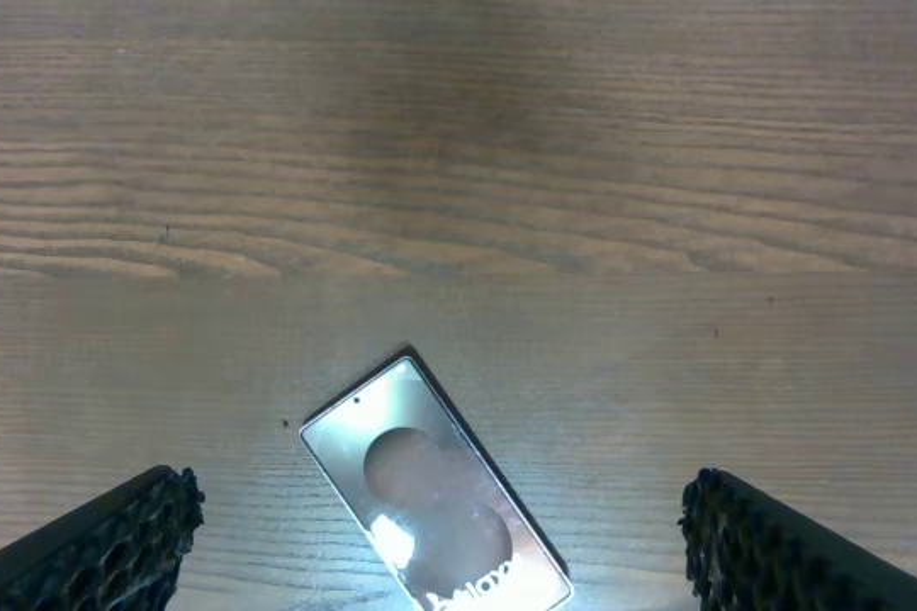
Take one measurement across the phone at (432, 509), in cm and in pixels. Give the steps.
Physical size ≈ 7.9 cm
Opposite edges: (376, 548), (494, 468)
Size in pixels = √((494 − 376)² + (548 − 468)²) = 143 px
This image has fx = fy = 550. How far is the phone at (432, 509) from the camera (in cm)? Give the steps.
Depth = focal length × physical size ÷ size in pixels = 550 × 7.9 ÷ 143 = 30.4 cm
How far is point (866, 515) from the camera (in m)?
0.318
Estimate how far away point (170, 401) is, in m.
0.313
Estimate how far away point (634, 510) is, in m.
0.315
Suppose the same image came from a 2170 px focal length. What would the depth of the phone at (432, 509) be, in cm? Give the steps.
Depth = focal length × physical size ÷ size in pixels = 2170 × 7.9 ÷ 143 = 119.9 cm
